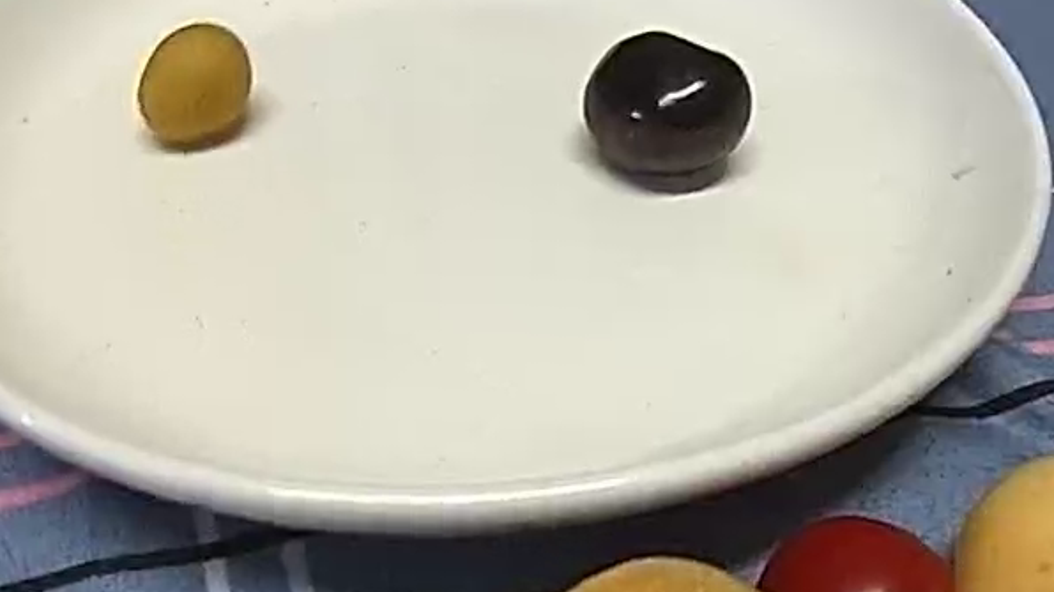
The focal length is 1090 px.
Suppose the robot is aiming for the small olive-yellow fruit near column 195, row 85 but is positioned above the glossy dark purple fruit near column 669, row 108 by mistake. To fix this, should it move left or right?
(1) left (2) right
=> 1
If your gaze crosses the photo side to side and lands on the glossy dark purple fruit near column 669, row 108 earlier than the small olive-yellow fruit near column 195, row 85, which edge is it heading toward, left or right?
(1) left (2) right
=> 1
